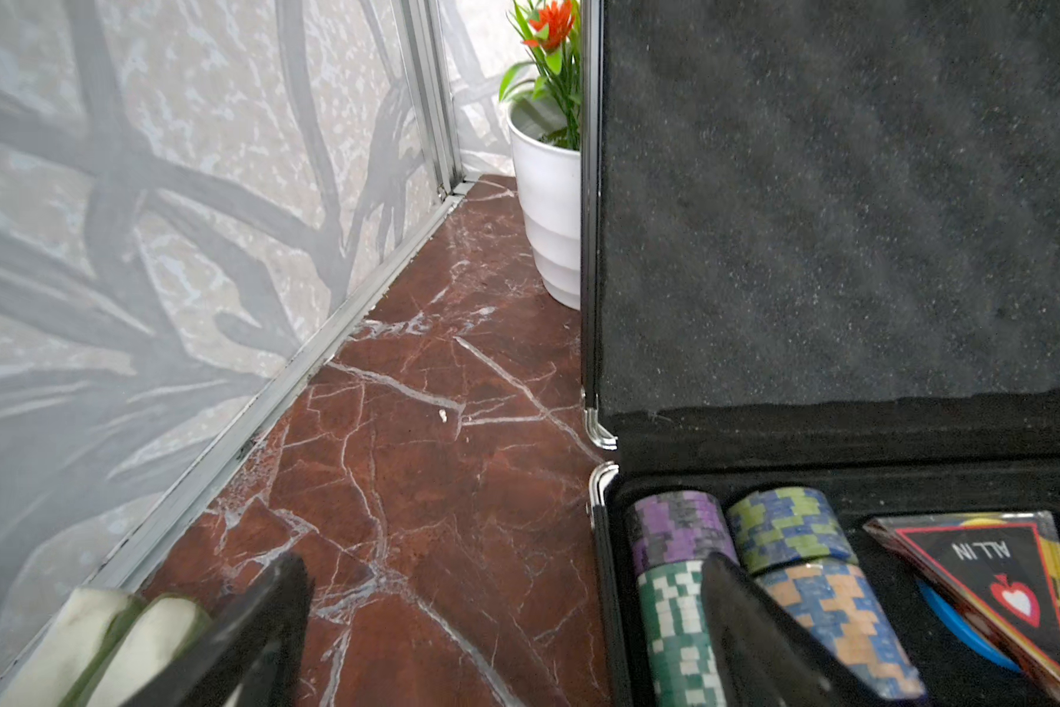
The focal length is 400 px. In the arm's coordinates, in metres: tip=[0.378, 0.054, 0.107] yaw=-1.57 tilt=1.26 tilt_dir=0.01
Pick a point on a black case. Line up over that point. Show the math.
Black case: pixel (840, 160)
Where the gripper would land: (536, 659)
Error right in the image ≈ 0.122 m
Error up in the image ≈ 0.122 m
Image right, in the arm's axes = (cos(yaw), sin(yaw)) = (cos(-1.57), sin(-1.57)) = (0.001, -1.000)
Image up, in the arm's axes = (-sin(yaw), cos(yaw)) = (1.000, 0.001)
Move = error right × image right + error up × image up = 0.122 × (0.001, -1.000) + 0.122 × (1.000, 0.001) = (0.122, -0.122) m
Target = tip + move = (0.378, 0.054) + (0.122, -0.122) = (0.500, -0.068) m
Distance to move = √(0.122² + (-0.122)²) = 0.173 m
Lined up before moving (within 0.02 m)? 0.173 ≥ 0.02, so no
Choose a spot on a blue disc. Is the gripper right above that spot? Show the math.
Blue disc: pixel (949, 617)
Where the gripper would land: (536, 659)
Error right in the image ≈ 0.161 m
Error up in the image ≈ 0.007 m
Image right, in the arm's axes = (cos(yaw), sin(yaw)) = (cos(-1.57), sin(-1.57)) = (0.001, -1.000)
Image up, in the arm's axes = (-sin(yaw), cos(yaw)) = (1.000, 0.001)
Move = error right × image right + error up × image up = 0.161 × (0.001, -1.000) + 0.007 × (1.000, 0.001) = (0.007, -0.161) m
Target = tip + move = (0.378, 0.054) + (0.007, -0.161) = (0.385, -0.107) m
Distance to move = √(0.007² + (-0.161)²) = 0.161 m
Lined up (within 0.02 m)? 0.161 ≥ 0.02, so no
